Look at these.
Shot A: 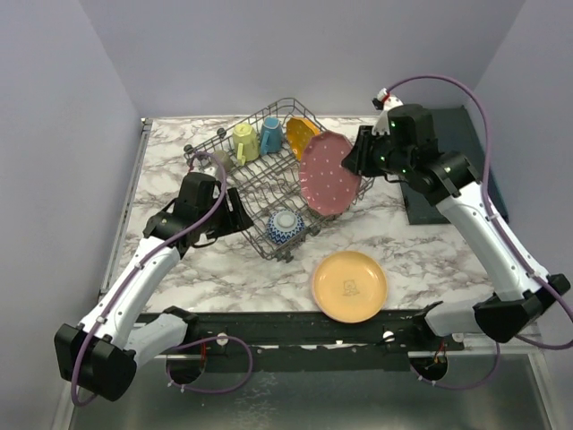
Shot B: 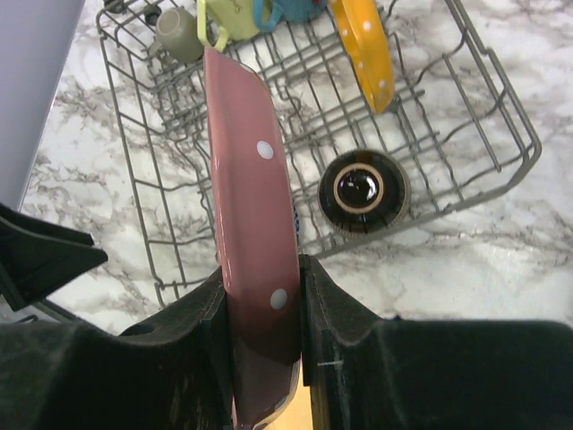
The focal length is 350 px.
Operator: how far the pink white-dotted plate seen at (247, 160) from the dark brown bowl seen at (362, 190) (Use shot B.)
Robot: Approx. 27.6 cm
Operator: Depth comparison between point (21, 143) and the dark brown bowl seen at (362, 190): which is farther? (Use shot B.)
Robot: Point (21, 143)
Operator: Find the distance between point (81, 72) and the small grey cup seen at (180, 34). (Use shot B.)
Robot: Approx. 26.3 cm
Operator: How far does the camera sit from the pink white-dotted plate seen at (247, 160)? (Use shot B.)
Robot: Approx. 11.5 cm
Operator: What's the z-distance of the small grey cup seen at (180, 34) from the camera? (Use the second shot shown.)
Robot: Approx. 49.4 cm
